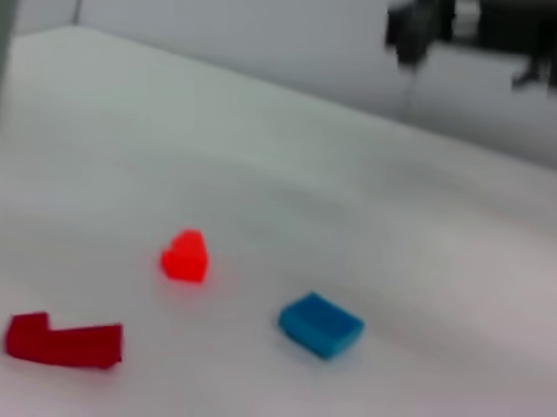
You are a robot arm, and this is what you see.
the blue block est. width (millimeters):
34
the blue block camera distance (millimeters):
375
